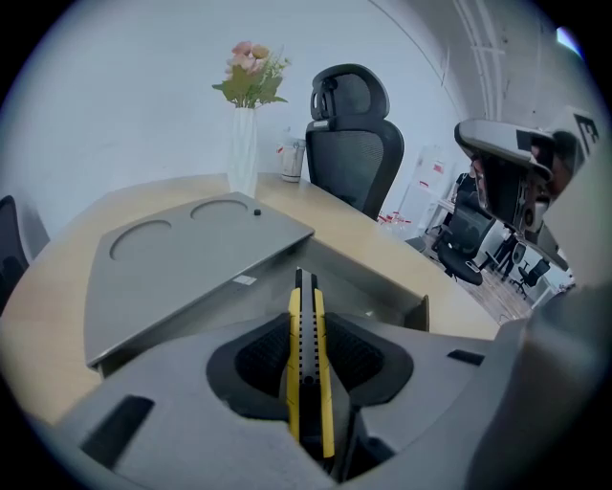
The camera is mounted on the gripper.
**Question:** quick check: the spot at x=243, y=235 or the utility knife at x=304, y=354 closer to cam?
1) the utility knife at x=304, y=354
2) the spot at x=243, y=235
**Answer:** 1)

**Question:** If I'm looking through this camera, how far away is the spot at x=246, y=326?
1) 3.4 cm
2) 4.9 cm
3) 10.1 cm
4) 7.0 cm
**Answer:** 4)

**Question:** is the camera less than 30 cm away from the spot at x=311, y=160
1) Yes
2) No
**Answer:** 2)

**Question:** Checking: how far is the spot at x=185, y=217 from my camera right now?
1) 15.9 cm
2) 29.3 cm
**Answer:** 1)

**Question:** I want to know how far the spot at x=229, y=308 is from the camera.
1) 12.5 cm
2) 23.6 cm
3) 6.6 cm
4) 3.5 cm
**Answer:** 1)

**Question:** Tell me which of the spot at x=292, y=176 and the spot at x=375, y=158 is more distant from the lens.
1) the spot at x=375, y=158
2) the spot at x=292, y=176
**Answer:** 2)

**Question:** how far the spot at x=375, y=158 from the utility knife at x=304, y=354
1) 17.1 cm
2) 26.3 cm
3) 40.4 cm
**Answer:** 3)

